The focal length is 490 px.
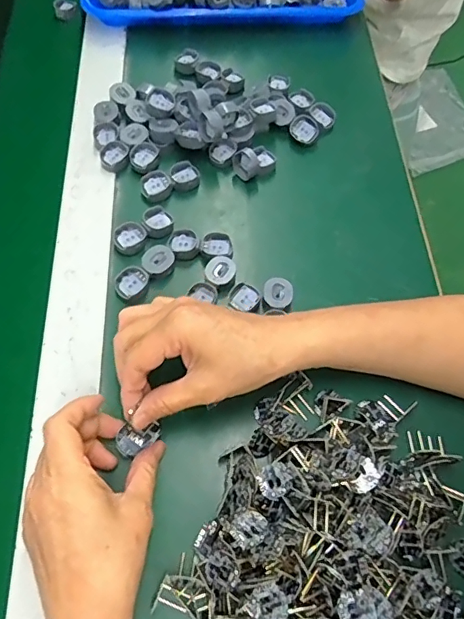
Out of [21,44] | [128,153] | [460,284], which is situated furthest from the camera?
[460,284]

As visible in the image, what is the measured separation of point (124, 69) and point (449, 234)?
1.18 meters

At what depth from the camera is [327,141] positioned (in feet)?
1.70

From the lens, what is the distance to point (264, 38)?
581 millimetres

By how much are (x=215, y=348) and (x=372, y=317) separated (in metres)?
0.12

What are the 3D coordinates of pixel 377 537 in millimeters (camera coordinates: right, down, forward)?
(95, 150, 320)

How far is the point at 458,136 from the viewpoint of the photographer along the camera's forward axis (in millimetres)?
1495

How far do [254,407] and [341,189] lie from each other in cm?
24.8

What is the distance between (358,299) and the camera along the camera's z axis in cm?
43.7

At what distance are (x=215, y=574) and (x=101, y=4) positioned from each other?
590 mm

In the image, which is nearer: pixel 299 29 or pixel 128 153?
pixel 128 153

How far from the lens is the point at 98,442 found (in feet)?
1.16

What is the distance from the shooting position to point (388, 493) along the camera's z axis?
13.47 inches

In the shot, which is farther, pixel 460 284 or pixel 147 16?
pixel 460 284

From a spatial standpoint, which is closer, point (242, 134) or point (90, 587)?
point (90, 587)

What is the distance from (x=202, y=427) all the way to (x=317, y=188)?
0.26 m

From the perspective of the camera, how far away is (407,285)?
1.445ft

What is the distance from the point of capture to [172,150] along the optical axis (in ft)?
1.61

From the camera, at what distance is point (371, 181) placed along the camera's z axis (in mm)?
497

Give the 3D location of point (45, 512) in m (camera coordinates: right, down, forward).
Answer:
(-0.109, 0.118, 0.285)

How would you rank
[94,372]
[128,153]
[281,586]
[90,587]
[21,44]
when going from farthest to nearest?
[21,44]
[128,153]
[94,372]
[281,586]
[90,587]

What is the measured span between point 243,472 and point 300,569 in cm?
7.1

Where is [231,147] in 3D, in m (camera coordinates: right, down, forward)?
(-0.001, -0.163, 0.491)
